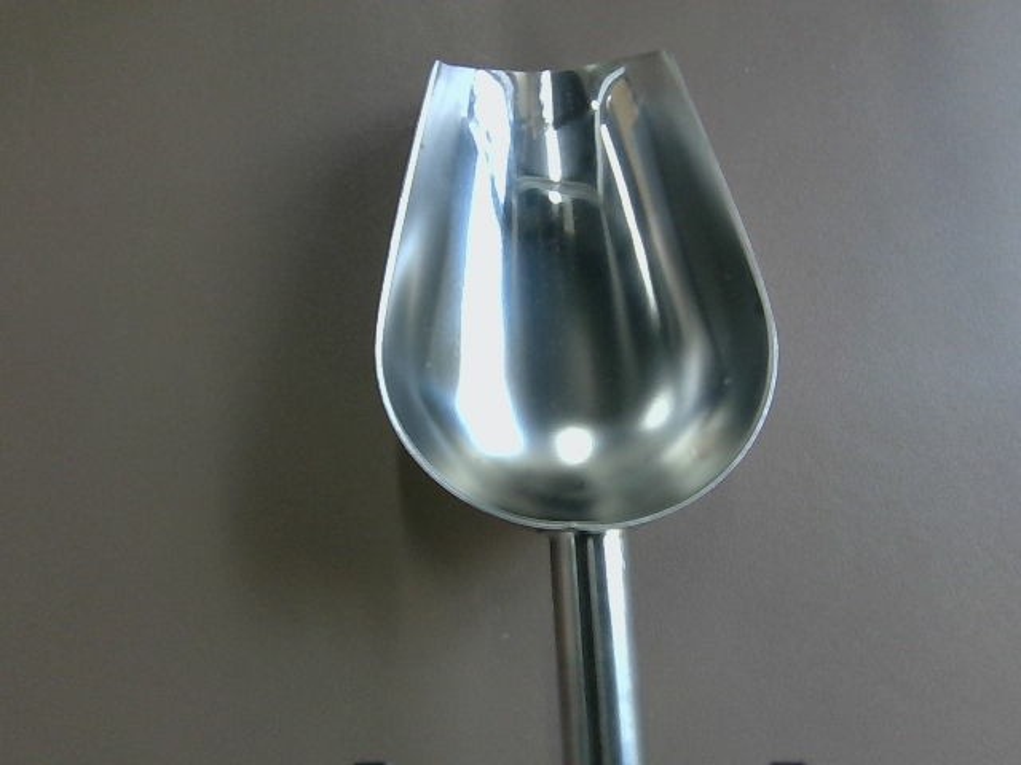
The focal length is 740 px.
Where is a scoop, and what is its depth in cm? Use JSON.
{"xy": [576, 335], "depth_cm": 20.3}
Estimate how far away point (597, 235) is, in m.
0.211
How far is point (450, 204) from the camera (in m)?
0.206
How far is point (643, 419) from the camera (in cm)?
19.3
